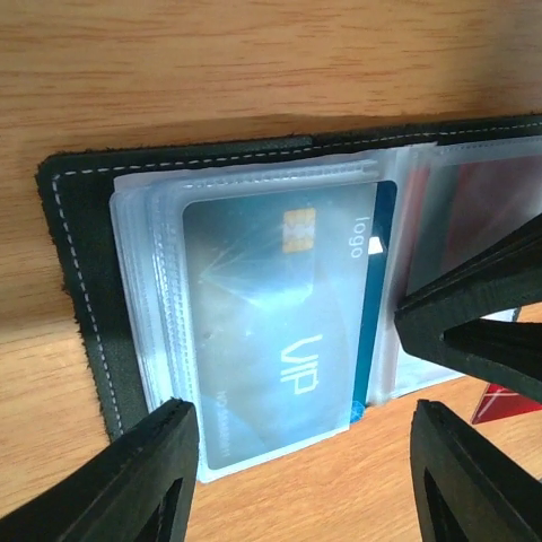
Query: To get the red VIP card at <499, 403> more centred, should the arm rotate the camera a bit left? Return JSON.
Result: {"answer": "no"}
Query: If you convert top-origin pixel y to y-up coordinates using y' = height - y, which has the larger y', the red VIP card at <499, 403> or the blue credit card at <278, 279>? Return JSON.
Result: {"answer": "the blue credit card"}
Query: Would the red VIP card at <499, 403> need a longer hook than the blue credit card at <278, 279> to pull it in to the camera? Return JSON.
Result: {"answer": "yes"}
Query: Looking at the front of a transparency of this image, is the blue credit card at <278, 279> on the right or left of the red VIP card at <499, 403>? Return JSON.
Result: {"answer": "left"}
